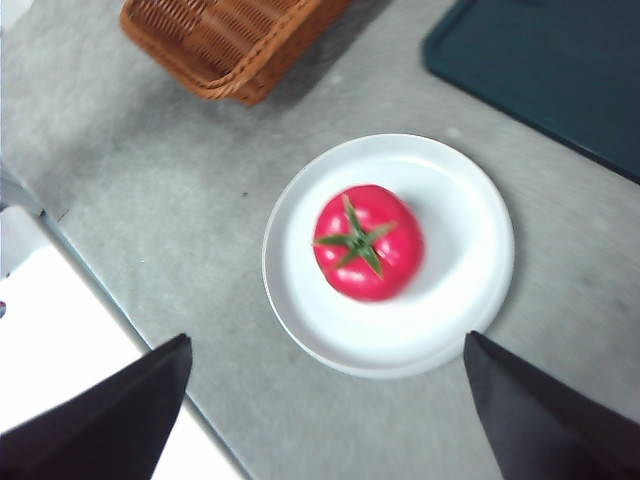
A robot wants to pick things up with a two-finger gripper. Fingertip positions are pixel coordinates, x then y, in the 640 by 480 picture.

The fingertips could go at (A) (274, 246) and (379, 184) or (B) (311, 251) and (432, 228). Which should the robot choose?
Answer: B

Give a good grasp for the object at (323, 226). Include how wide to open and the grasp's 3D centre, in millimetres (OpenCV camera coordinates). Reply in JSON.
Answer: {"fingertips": [[318, 286], [421, 206]], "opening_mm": 90, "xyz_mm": [28, 6, 312]}

